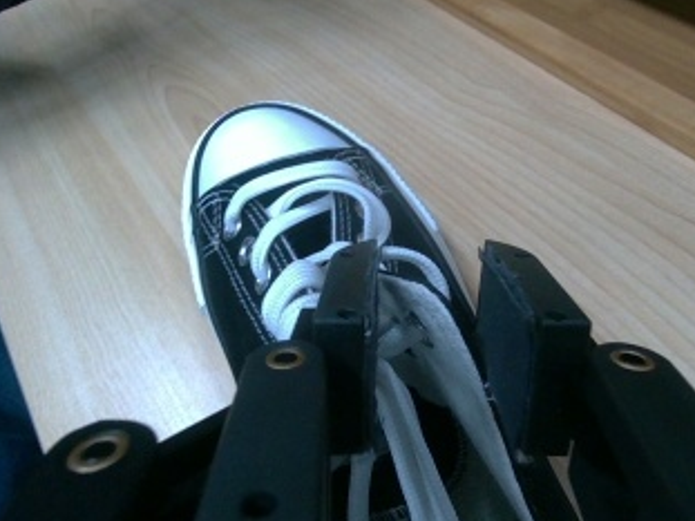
Distance of the white toe cap seen at 262,153 from camera < 7.7 cm? (yes/no)
no
How far off is the white toe cap seen at 262,153 from the surface at 499,45?
16.9 cm
Work out how far the surface at 510,204 is from the camera's viewpoint.
21.1 cm
